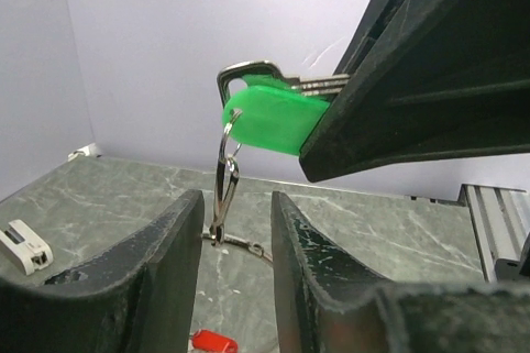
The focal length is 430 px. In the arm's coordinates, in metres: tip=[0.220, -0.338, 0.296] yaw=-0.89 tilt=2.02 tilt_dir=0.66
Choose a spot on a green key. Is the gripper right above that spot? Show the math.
Green key: at (272, 118)
Where the gripper would land: (257, 205)
Error right in the image ≈ 0.005 m
Error up in the image ≈ -0.004 m
Image right, in the arm's axes = (cos(yaw), sin(yaw)) = (cos(-0.89), sin(-0.89)) = (0.629, -0.777)
Image up, in the arm's axes = (-sin(yaw), cos(yaw)) = (0.777, 0.629)
Move = error right * image right + error up * image up = 0.005 * (0.629, -0.777) + (-0.004) * (0.777, 0.629) = (0.000, -0.006) m
Target = tip + move = (0.220, -0.338) + (0.000, -0.006) = (0.220, -0.344) m
Length of the move = sqrt(0.000^2 + (-0.006)^2) = 0.006 m
Lined up (within 0.02 m)? 0.006 < 0.02, so yes
